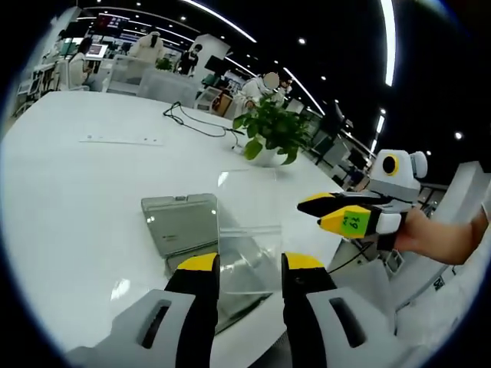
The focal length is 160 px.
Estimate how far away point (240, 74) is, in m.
4.65
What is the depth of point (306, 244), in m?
0.42
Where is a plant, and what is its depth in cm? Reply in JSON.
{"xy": [281, 128], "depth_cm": 60.1}
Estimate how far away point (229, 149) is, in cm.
71.1
